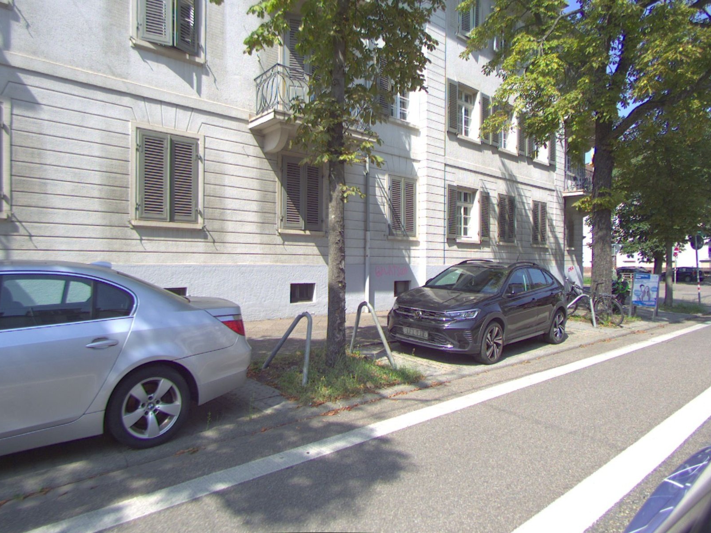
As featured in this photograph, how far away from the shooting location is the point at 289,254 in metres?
10.5

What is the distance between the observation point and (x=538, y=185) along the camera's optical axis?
18.4 meters

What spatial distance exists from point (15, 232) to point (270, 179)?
506 cm

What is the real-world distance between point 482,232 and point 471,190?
4.76 ft

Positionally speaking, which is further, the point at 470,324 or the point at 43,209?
the point at 43,209

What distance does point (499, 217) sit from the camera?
16317mm

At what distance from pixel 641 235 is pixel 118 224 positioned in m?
46.9

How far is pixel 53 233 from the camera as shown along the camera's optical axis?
7234 millimetres

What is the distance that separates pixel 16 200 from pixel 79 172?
108 cm

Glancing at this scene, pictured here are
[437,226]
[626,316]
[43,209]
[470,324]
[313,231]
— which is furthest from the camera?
[437,226]

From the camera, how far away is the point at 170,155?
335 inches

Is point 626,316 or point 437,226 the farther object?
point 437,226

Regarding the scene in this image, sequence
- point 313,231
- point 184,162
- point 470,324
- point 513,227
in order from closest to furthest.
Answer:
1. point 470,324
2. point 184,162
3. point 313,231
4. point 513,227

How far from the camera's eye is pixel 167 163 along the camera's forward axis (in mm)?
8464

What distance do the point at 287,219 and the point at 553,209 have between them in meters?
13.3

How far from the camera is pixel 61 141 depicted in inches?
287

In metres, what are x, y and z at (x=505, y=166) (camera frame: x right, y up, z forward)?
(5.47, 3.53, 16.60)

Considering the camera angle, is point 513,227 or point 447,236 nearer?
point 447,236

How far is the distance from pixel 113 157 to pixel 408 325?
19.9 feet

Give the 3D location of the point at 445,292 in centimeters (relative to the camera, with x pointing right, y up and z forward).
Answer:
(145, -40, 728)

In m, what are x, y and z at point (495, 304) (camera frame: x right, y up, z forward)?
(2.13, -0.56, 6.92)

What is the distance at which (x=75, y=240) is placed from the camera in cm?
745

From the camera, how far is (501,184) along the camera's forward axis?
53.9 feet
